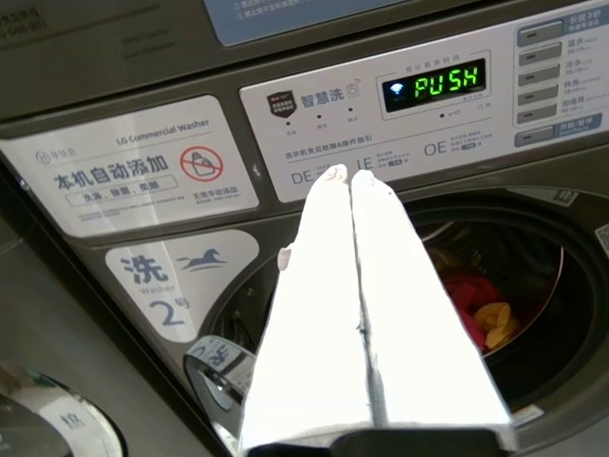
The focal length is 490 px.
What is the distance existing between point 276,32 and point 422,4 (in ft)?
0.295

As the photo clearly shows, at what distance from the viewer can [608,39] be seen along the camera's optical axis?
30.7cm

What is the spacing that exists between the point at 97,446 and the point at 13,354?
0.815ft

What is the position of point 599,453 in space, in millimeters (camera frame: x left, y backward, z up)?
(-468, -771, -356)

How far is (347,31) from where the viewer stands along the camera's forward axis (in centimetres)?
29.9

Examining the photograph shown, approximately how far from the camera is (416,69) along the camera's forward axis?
314mm

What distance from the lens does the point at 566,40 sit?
1.001 ft

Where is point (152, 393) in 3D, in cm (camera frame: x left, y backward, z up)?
(21.0, -67.1, -22.7)

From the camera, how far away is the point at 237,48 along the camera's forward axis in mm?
308

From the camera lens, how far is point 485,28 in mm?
297

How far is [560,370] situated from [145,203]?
591 mm

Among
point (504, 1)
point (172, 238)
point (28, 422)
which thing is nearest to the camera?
point (504, 1)

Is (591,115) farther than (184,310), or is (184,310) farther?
(184,310)

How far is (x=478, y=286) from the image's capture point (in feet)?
2.764

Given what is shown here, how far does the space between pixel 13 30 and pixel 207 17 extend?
0.126 m

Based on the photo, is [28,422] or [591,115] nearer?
[591,115]

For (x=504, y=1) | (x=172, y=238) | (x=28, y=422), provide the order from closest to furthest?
(x=504, y=1), (x=172, y=238), (x=28, y=422)

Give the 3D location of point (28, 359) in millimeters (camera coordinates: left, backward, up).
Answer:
(328, -576, -155)

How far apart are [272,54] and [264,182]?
10.1cm

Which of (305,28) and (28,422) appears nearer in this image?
(305,28)

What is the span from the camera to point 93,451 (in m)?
0.739

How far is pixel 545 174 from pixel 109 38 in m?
0.332

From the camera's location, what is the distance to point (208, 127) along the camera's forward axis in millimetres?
347
